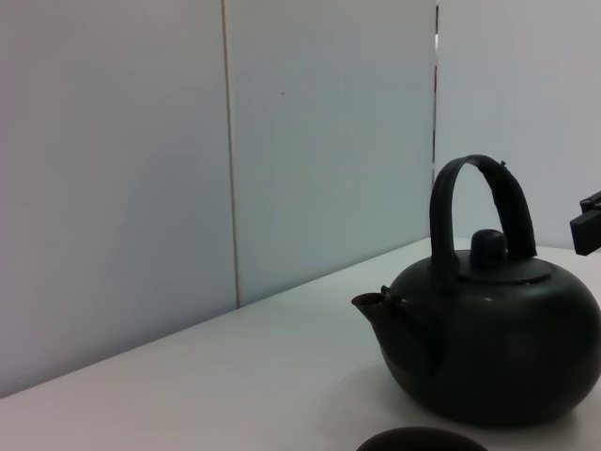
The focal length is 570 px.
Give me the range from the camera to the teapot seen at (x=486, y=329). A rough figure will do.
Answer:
Approximately 31 centimeters.
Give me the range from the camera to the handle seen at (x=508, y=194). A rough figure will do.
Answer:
Approximately 37 centimeters.
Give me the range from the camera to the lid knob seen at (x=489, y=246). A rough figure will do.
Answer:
Approximately 35 centimeters.
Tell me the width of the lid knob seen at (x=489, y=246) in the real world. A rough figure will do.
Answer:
Approximately 2 centimeters.
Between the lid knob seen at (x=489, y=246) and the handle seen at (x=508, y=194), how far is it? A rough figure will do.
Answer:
Approximately 5 centimeters.
